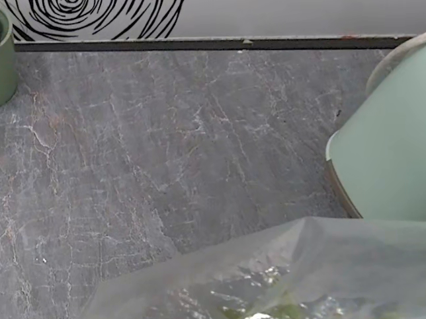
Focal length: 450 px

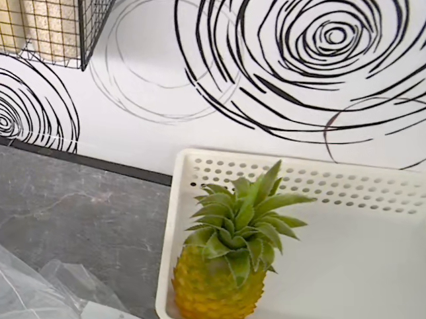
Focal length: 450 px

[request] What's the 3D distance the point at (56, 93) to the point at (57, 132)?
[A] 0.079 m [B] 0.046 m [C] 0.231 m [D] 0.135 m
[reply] A
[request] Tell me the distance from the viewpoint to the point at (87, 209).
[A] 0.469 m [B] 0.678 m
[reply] B
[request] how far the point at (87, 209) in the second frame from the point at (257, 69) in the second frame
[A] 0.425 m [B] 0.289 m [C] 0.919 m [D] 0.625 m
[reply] B
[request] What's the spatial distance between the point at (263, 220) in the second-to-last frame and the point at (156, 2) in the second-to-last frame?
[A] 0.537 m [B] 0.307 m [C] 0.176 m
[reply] B
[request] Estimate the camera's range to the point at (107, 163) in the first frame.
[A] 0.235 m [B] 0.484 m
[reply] B
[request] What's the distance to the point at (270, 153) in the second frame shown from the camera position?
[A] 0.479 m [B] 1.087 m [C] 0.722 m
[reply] C
